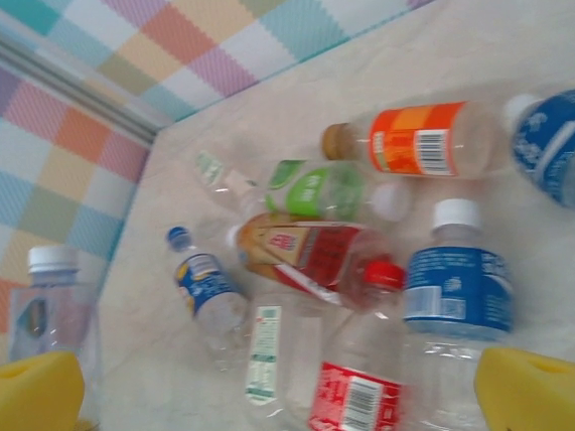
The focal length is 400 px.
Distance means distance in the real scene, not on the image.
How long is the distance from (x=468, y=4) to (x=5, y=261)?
76.5 centimetres

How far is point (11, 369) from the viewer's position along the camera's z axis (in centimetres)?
7.8

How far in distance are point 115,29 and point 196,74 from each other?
0.452 ft

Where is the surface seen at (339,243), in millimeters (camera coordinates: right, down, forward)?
(40, 21, 305)

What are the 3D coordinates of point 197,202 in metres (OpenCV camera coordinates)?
(-0.138, -0.019, 0.602)

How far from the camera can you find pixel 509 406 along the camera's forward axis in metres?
0.082

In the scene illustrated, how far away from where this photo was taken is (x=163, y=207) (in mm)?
673

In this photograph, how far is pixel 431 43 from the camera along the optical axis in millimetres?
412

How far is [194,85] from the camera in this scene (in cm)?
69.0

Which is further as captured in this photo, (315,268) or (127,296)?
(127,296)

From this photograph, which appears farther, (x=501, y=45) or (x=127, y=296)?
(x=127, y=296)

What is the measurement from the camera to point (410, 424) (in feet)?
0.922

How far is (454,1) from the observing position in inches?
16.31

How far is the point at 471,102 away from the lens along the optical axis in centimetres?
28.7

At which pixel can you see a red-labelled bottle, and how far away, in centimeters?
(351,401), 25.4 centimeters

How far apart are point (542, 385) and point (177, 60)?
2.204 ft

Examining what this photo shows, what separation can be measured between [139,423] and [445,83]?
1.722 ft

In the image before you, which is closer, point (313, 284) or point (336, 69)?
point (313, 284)
